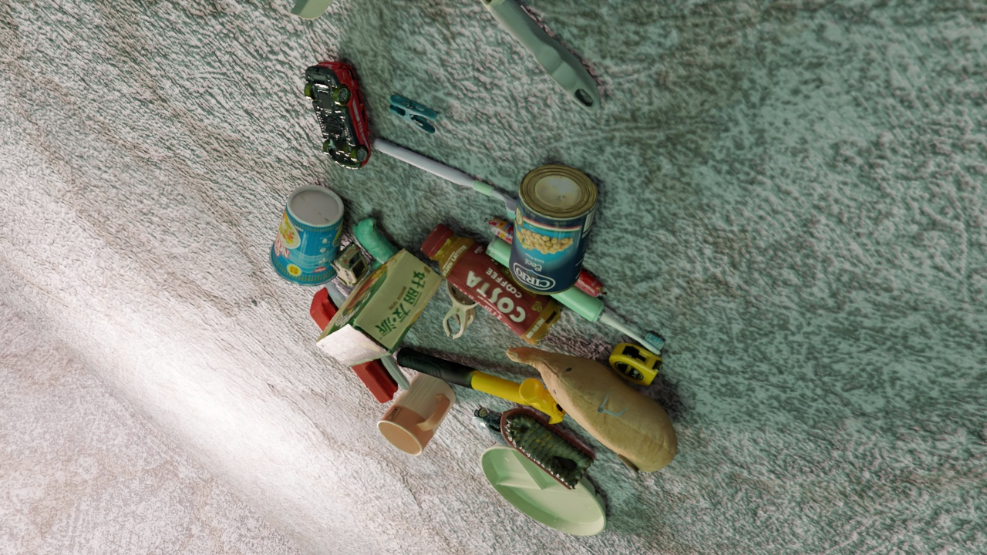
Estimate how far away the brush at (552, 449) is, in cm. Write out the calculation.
Opposite edges: (502, 413), (585, 474)
Actual size across the line of sight ≈ 14.9 cm
Size in pixels = √((585 - 502)² + (474 - 413)²) = 103 px
Focal length ≈ 710 px
Depth = focal length × actual size / size in pixels = 710 × 14.9 / 103 = 102.7 cm
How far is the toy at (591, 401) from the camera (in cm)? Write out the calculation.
Opposite edges: (523, 347), (665, 466)
Actual size across the line of sight ≈ 21.8 cm
Size in pixels = √((665 - 523)² + (466 - 347)²) = 185 px
Depth = focal length × actual size / size in pixels = 710 × 21.8 / 185 = 83.7 cm
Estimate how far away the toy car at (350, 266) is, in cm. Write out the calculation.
Opposite edges: (337, 277), (362, 252)
Actual size across the line of sight ≈ 4.7 cm
Size in pixels = √((362 - 337)² + (277 - 252)²) = 35 px
Depth = focal length × actual size / size in pixels = 710 × 4.7 / 35 = 95.3 cm
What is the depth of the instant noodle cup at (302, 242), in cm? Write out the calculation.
Opposite edges: (307, 185), (307, 285)
Actual size across the line of sight ≈ 13.1 cm
Size in pixels = 285 - 185 = 100 px
Depth = focal length × actual size / size in pixels = 710 × 13.1 / 100 = 93.0 cm
